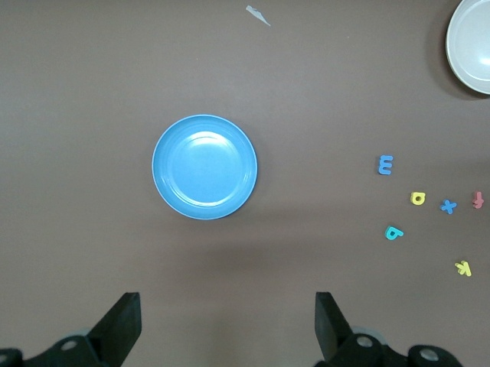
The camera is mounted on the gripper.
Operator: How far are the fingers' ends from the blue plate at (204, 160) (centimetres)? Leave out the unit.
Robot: 42.9
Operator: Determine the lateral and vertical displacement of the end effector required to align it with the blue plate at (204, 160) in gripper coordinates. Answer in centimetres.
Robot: left: 7.2, then up: 7.8
